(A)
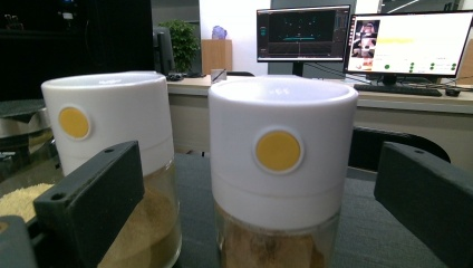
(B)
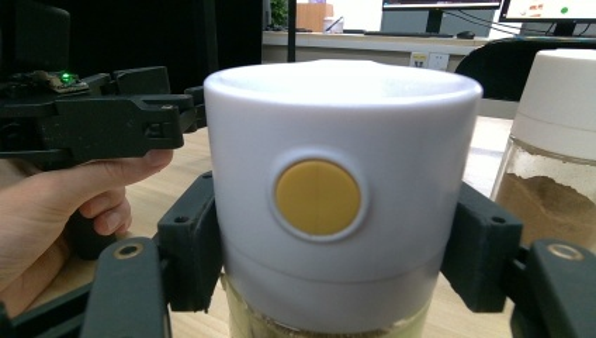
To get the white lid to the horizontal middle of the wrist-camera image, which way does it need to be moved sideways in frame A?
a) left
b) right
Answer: b)
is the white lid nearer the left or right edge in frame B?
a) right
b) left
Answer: a)
